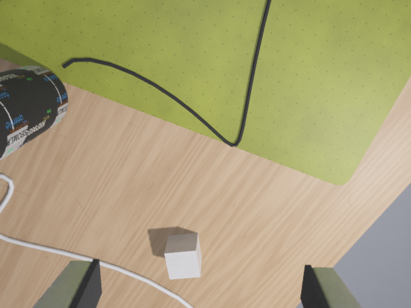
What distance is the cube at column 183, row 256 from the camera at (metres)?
About 0.332 m from the camera.
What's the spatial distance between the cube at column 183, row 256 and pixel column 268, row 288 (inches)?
Around 4.2 in, point to point.
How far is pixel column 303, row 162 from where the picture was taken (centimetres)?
Depth: 32.5 cm.
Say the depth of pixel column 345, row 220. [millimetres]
347 mm or so.
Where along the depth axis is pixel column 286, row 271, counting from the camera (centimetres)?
About 36.9 cm.
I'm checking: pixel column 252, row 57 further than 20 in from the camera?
no
